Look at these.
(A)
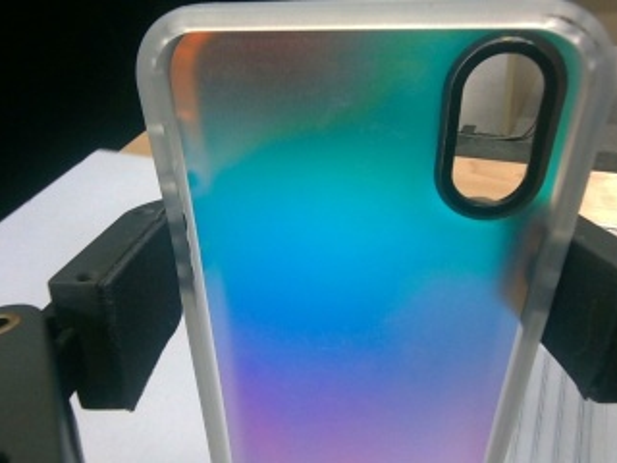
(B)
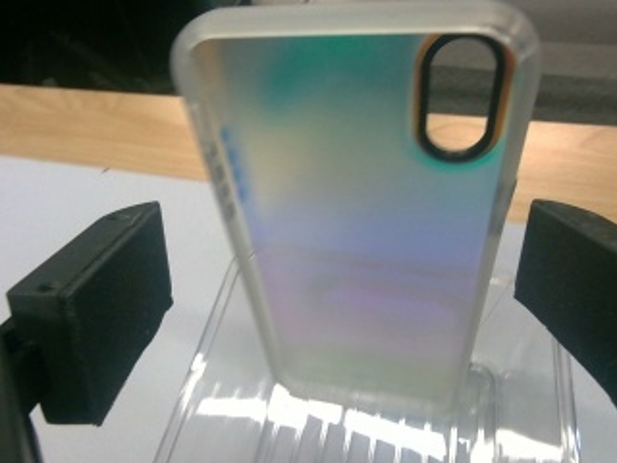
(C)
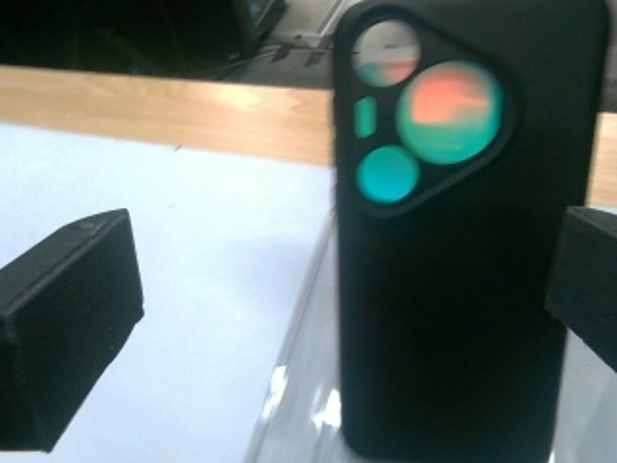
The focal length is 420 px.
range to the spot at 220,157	29.9cm
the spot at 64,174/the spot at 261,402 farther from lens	the spot at 64,174
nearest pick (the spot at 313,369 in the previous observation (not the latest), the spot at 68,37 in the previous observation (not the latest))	the spot at 313,369 in the previous observation (not the latest)
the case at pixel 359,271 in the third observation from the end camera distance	8.5cm
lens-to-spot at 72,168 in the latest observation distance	32.3cm
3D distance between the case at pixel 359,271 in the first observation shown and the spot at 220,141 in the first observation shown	3.7cm
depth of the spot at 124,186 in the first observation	53.9cm
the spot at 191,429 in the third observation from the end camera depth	28.5cm
